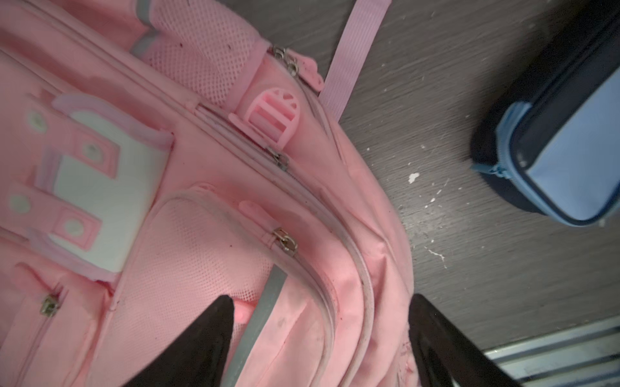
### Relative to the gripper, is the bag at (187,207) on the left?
yep

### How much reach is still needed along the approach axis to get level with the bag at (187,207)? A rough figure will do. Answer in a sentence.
The remaining forward travel before the fingers are even with the bag at (187,207) is 5 cm.

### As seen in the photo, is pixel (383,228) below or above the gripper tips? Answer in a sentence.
In the photo, pixel (383,228) is above the gripper tips.

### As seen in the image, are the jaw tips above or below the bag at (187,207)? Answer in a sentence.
The jaw tips appear below the bag at (187,207) in the image.

